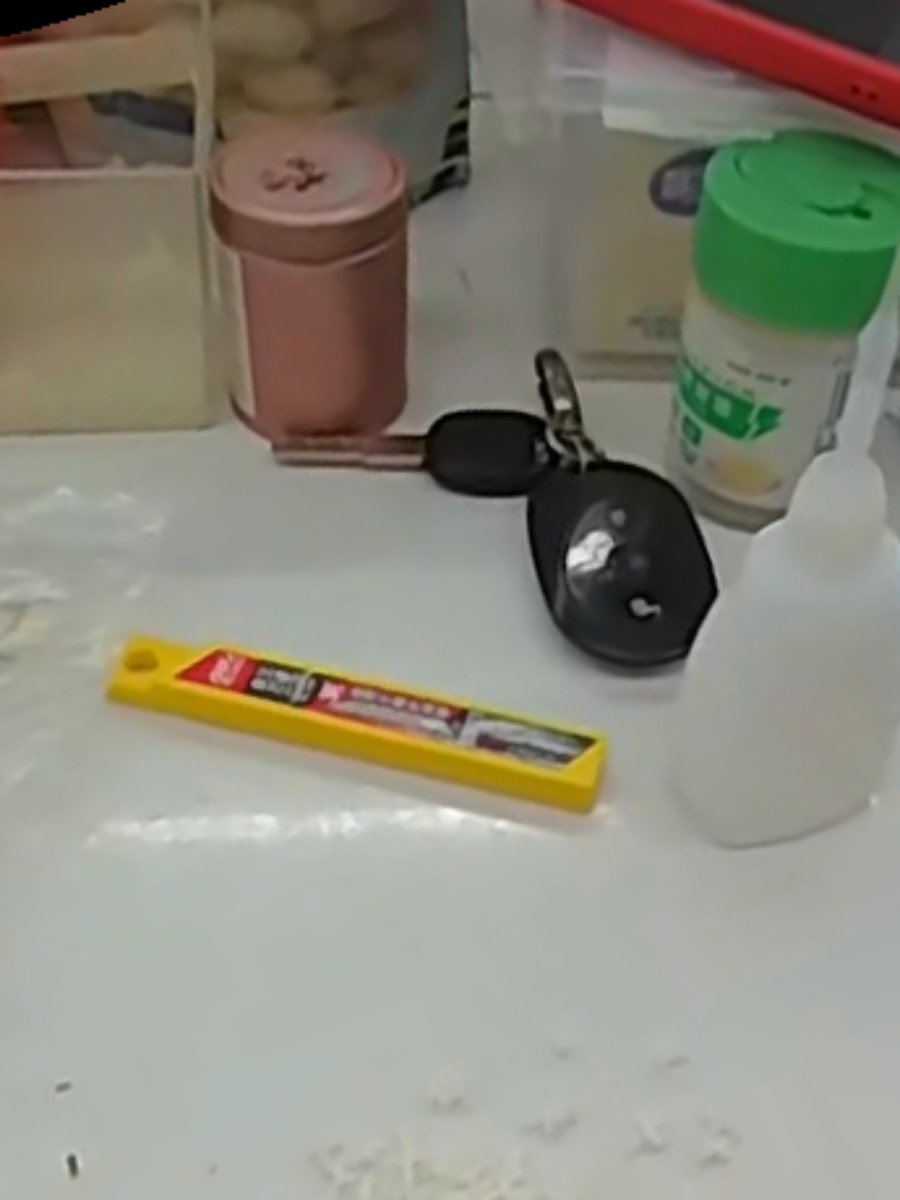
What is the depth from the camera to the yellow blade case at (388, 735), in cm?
32.4
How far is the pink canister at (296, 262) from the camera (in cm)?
38.4
